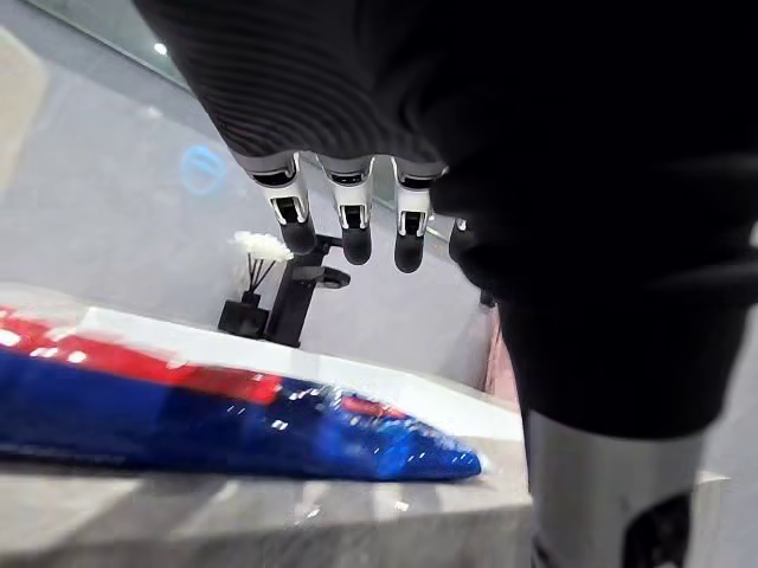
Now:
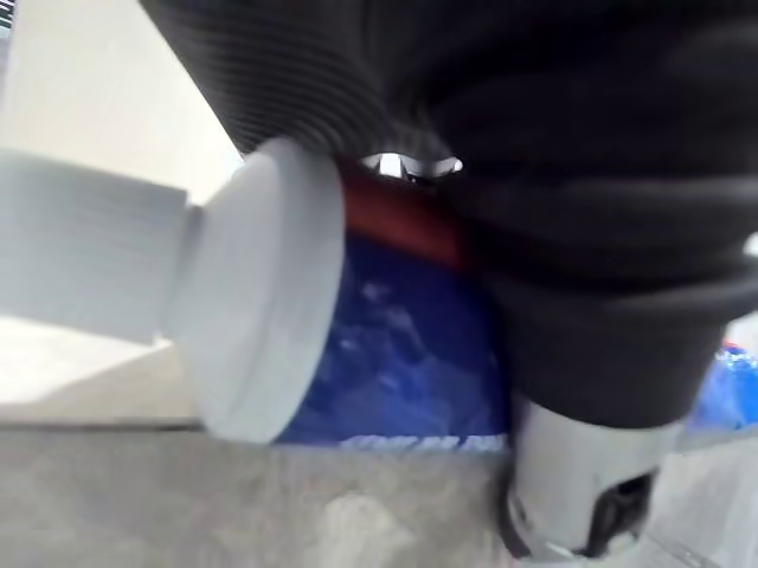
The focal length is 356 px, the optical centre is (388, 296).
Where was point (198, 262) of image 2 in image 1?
out of view
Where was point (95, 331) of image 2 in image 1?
out of view
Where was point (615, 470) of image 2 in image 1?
moved
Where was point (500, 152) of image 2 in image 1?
on the gripper
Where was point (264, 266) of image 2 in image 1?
out of view
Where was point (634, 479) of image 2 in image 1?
on the gripper
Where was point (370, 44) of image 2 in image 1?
on the gripper
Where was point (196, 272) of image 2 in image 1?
out of view
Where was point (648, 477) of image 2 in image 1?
on the gripper
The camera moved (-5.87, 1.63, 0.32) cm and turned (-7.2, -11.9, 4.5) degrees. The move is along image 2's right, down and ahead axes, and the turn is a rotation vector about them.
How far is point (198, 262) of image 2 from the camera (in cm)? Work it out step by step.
Match in image 1: out of view, so can't triangulate
Depth by eye ≈ 6.2 cm
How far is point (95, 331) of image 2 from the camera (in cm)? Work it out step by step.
Match in image 1: out of view, so can't triangulate
Depth by eye ≈ 5.9 cm
